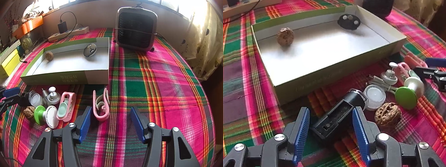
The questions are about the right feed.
the dark round disc at (348,22) width (real) = 4.4 centimetres
